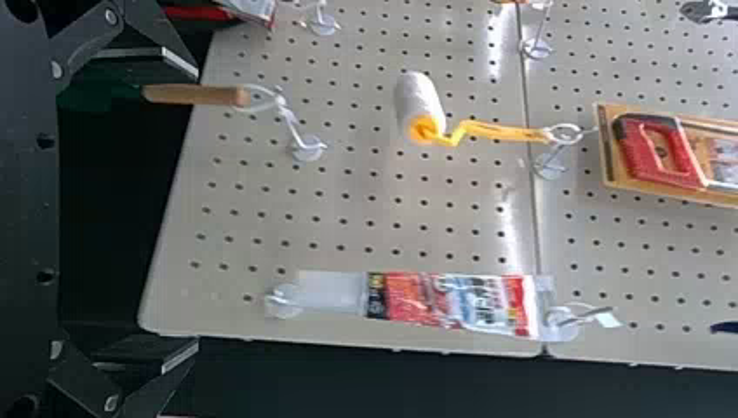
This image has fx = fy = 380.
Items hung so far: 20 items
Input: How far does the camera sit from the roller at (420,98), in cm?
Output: 33.8 cm
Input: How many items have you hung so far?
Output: 20 items
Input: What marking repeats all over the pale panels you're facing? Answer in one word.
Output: Holes
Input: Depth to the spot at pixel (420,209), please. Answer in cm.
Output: 41.8 cm
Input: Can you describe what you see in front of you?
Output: I see pale pegboard panels with several tools and packaged items hanging from hooks, seen at a sideways angle. Among them are a paint roller with a yellow frame, a red-handled tool in a package and a clear packet with a colourful label. Dark machine parts show along the left edge.
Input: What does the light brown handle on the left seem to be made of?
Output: It looks like it is made of wood.
